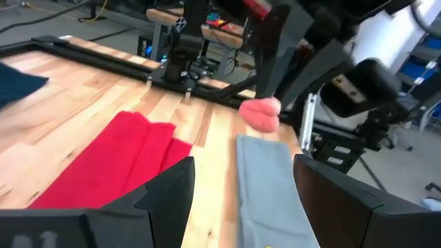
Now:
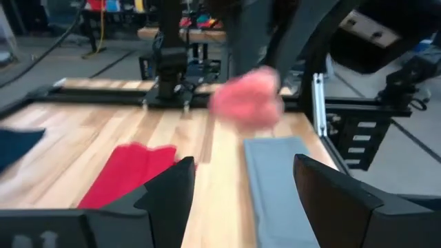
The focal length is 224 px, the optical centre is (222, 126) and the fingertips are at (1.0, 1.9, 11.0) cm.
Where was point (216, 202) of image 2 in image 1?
[205, 182]
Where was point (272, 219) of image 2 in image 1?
[253, 206]
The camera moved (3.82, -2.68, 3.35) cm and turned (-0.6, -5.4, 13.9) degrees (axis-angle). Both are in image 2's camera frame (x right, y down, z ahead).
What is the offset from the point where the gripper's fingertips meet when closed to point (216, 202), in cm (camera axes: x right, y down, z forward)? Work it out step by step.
Match in image 1: (205, 182)
Lens distortion: small
Corrected for the turn = (205, 182) rotated by (0.6, 5.4, -13.9) degrees = (240, 179)
Parallax in x = 240 - 216 = 24 px
Pixels from centre = 240 - 222 = 18 px
Depth = (focal length × move right - pixels from centre × move ahead) / parallax = (224 × 3.82 - 18 × 3.35) / 24 = (855.68 - 60.3) / 24 = 795.38 / 24 = 33.1 cm
Right of the camera ≈ -1.0 cm
Down from the camera ≈ 11.4 cm
From the fingertips = (right, down, depth) - fingertips = (-1.0, 11.4, 33.1) - (1.0, 1.9, 11.0) = (-2.0, 9.5, 22.1) cm
Would the fingertips close on that exact spot? no
